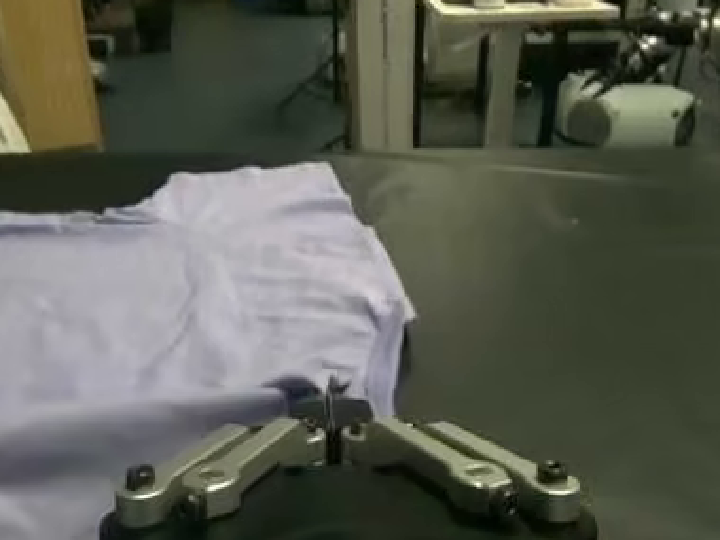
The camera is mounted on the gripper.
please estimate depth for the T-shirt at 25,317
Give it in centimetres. 38.3
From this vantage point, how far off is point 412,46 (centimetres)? 126.0
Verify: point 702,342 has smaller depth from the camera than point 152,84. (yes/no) yes
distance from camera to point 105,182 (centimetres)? 57.0
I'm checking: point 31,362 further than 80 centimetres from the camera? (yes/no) no
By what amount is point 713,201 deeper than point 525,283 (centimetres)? 10.3
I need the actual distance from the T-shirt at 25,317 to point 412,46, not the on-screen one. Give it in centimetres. 104.9
